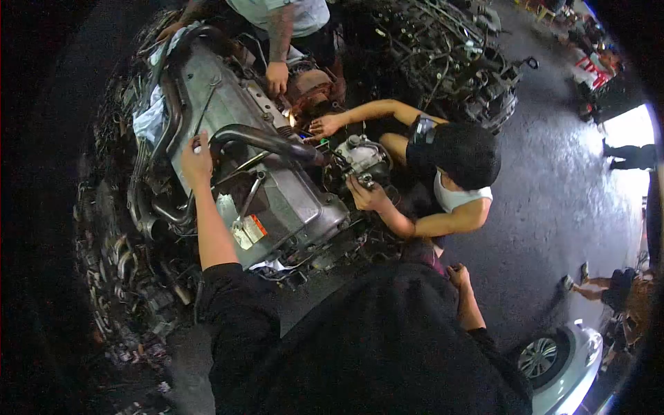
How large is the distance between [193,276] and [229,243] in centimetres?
80.5

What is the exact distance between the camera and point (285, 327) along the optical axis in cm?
118.9

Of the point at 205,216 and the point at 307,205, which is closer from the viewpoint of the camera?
the point at 205,216

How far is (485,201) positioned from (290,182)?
2.048 ft

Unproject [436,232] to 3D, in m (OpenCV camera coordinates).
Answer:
(0.359, 0.052, 0.730)

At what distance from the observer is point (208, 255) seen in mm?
368

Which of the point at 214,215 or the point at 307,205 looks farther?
the point at 307,205

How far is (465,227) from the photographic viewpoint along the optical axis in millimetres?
680

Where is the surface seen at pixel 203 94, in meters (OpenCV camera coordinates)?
(-0.408, -0.371, 0.459)

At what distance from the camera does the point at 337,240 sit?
972 millimetres

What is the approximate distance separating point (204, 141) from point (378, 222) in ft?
2.417

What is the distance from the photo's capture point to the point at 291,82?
73.1cm

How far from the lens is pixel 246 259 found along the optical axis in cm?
53.5

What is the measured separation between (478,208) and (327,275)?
757mm

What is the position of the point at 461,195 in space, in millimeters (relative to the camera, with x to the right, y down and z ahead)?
(421, -80, 641)

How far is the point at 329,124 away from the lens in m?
0.745

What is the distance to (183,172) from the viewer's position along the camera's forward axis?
1.483 feet

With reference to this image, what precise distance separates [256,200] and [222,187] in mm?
119

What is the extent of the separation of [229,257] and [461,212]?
2.378 ft

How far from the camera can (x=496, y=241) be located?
1.250 metres
